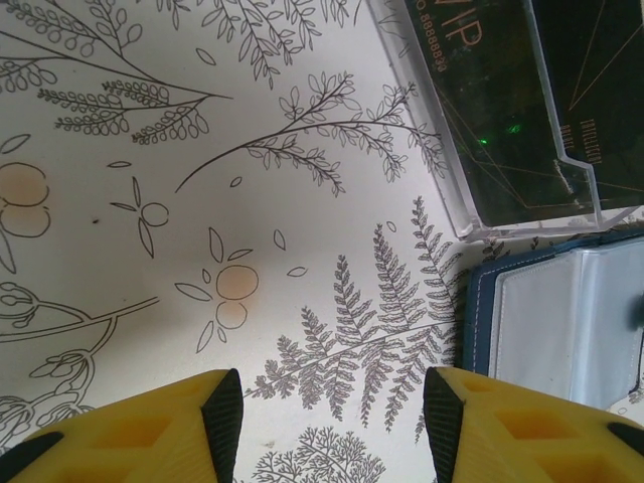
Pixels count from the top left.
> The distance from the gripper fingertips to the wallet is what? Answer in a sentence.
The Euclidean distance from the gripper fingertips to the wallet is 5.5 inches.
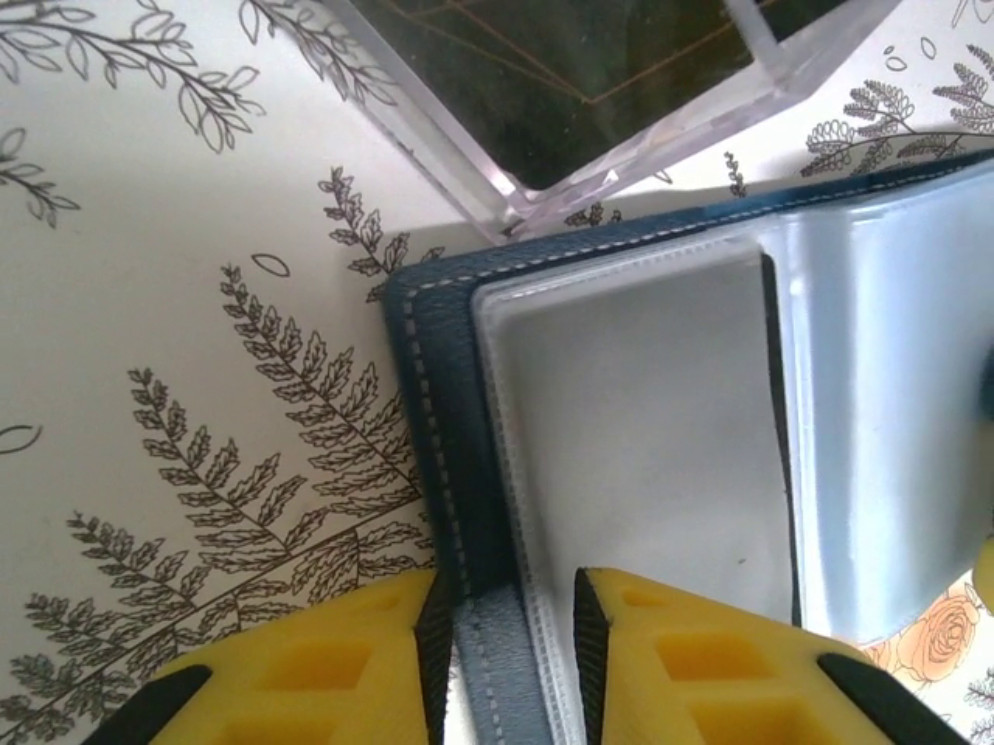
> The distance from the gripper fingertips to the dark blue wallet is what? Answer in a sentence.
The Euclidean distance from the gripper fingertips to the dark blue wallet is 1.9 inches.
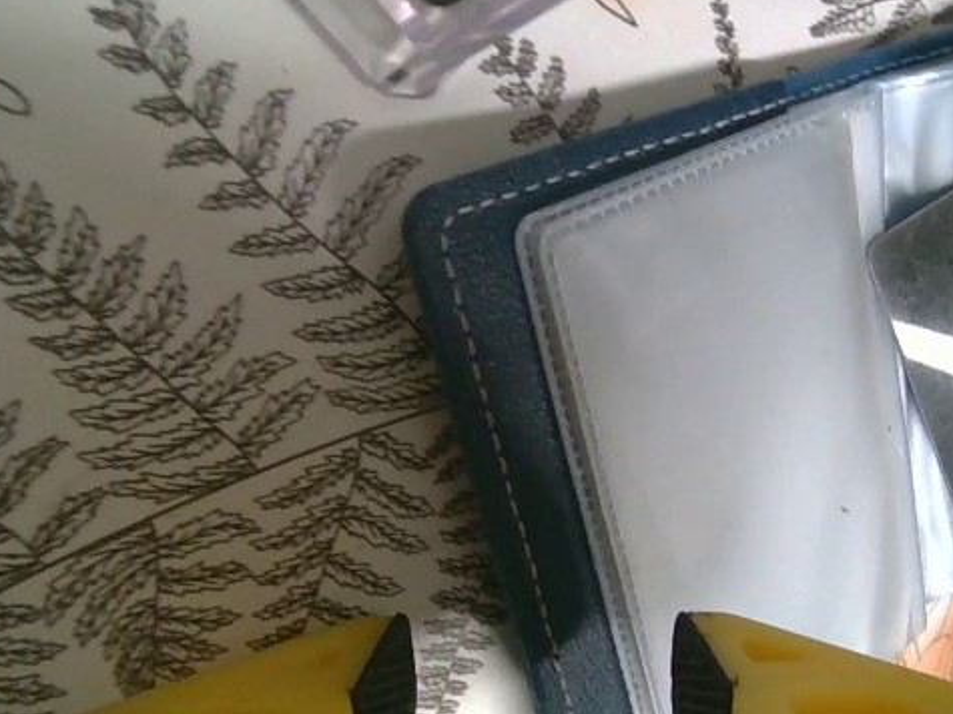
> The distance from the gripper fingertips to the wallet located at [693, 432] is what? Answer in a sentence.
The Euclidean distance from the gripper fingertips to the wallet located at [693, 432] is 1.3 inches.
